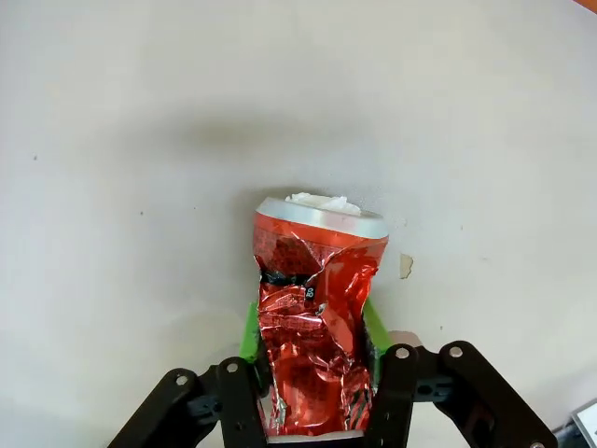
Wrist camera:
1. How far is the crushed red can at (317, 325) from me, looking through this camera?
12.2 centimetres
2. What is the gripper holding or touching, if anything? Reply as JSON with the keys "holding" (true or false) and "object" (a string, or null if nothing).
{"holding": true, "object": "crushed red can"}
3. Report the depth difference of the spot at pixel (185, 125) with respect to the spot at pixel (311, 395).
2.5 centimetres
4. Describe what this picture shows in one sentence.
A black robotic gripper with green pads holds a crushed, shiny red can with a silver rim over a plain whitish surface.
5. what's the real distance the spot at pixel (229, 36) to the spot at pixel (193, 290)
12.2 centimetres
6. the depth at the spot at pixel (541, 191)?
16.2 centimetres
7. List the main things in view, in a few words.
Crushed red can, black and green gripper, whitish surface
